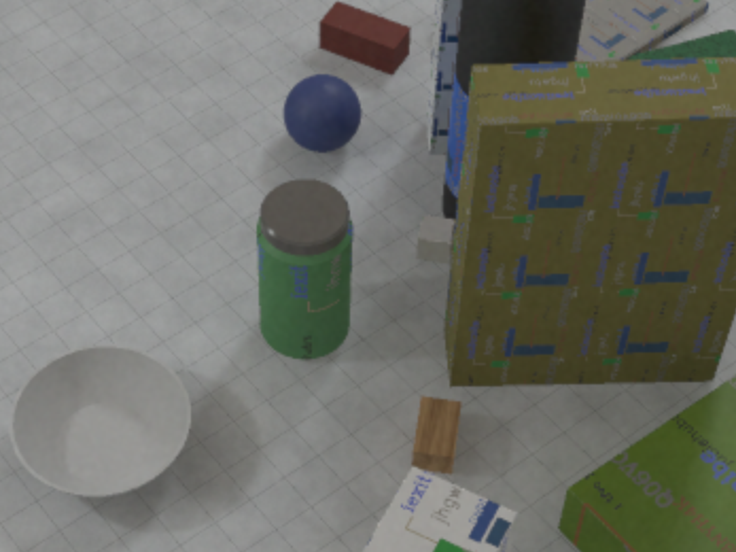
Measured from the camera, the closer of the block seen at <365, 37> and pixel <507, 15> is pixel <507, 15>.
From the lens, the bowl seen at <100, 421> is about 123.1 centimeters away.
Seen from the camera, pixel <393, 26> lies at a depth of 147.4 centimeters.
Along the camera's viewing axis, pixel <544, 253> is 114.8 centimeters out.
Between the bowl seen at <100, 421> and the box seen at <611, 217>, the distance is 40.9 centimeters.
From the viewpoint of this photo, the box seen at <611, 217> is 112.2 centimeters away.
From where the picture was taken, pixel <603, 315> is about 120.6 centimeters away.
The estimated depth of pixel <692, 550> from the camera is 112.2 centimeters.
